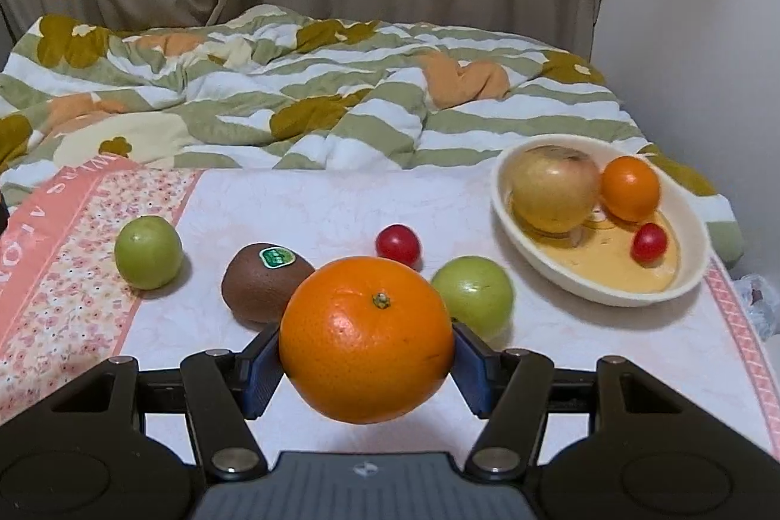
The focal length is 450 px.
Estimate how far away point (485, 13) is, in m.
1.34
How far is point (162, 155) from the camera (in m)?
0.73
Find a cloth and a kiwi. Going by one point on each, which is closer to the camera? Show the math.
Cloth: pixel (298, 205), depth ≈ 36.3 cm
Kiwi: pixel (262, 282), depth ≈ 25.9 cm
Compare the depths: 25.9 < 36.3
Answer: kiwi
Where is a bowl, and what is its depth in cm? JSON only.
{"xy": [682, 286], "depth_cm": 25.8}
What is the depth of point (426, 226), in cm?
34.4
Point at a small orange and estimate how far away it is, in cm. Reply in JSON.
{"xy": [630, 189], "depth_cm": 32.0}
